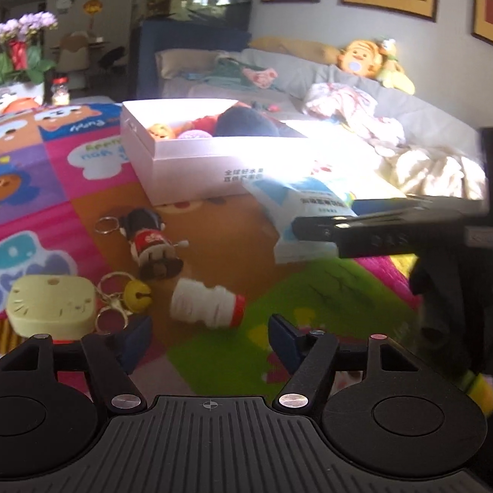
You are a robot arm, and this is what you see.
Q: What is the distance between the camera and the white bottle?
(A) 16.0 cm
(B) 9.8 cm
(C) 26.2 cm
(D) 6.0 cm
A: A
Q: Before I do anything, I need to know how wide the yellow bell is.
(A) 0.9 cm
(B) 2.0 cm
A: B
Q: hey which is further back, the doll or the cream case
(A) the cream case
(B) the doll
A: B
